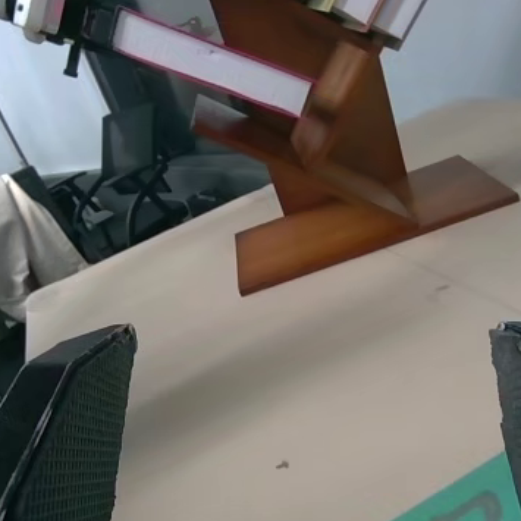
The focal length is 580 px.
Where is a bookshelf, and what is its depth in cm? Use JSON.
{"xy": [374, 204], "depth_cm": 55.6}
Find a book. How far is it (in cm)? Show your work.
Position in the image: (153, 43)
Edge pixels: (114, 27), (305, 101)
Size in the image = sqrt((305 - 114)**2 + (101 - 27)**2) = 205 px
Real size ~ 15.0 cm
Depth = focal length * real size / size in the image = 580 * 15.0 / 205 = 42.4 cm
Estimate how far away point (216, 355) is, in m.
0.504
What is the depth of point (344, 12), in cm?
42.9
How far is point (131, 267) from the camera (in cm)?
80.2
